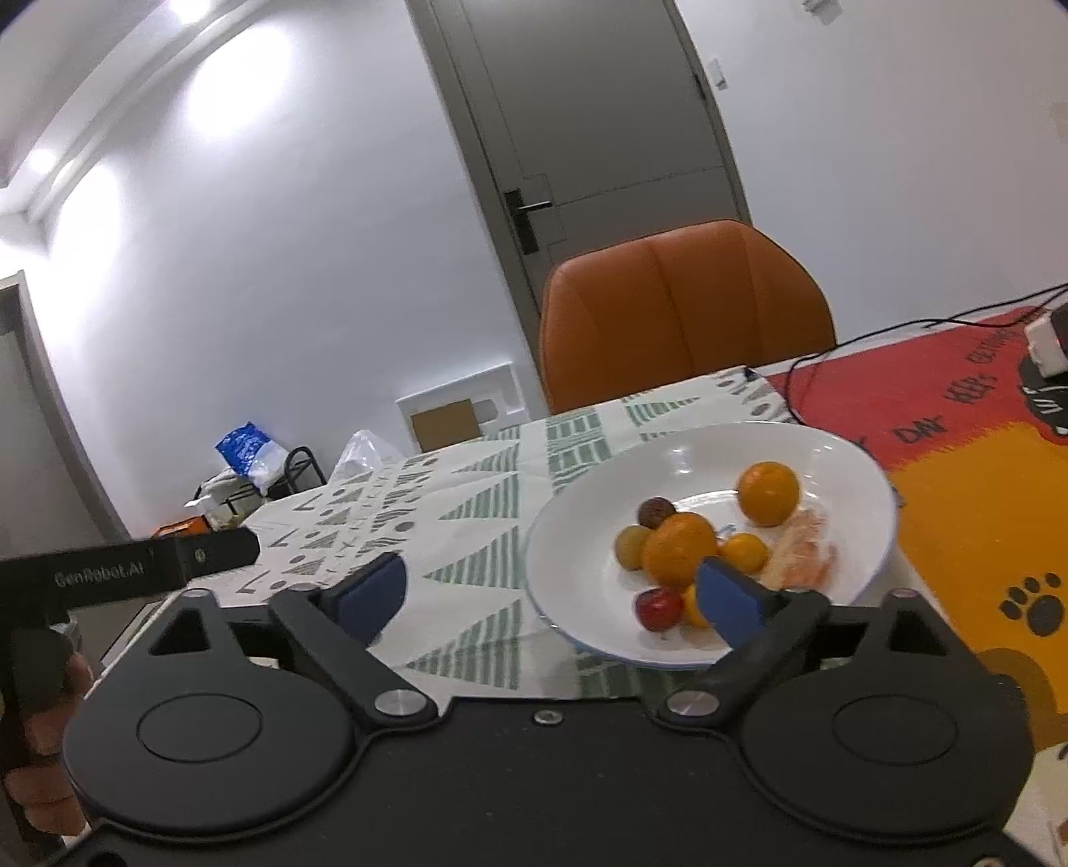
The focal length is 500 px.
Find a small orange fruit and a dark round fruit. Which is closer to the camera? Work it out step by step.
Small orange fruit: pixel (769, 492), depth ≈ 26.1 cm
Dark round fruit: pixel (658, 609), depth ≈ 22.1 cm
Comparison: 22.1 < 26.1
Answer: dark round fruit
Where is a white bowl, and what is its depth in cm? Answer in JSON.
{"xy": [580, 588], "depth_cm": 26.6}
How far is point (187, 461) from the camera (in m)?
1.940
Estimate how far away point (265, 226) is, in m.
1.552
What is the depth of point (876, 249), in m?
0.856
